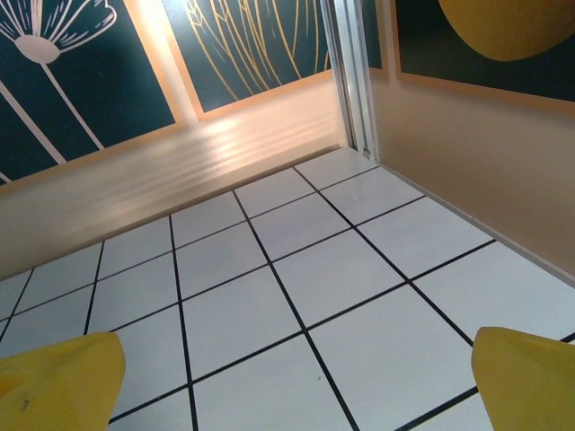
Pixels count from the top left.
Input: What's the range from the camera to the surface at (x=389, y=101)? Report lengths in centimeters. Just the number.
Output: 51.0
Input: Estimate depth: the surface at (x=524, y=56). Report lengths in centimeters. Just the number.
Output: 29.8
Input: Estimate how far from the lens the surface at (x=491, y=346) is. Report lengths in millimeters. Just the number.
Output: 84
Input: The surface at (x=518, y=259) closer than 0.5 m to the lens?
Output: Yes.
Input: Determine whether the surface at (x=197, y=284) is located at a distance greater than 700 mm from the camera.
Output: No.
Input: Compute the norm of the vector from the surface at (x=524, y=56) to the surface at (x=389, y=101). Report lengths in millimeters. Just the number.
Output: 220
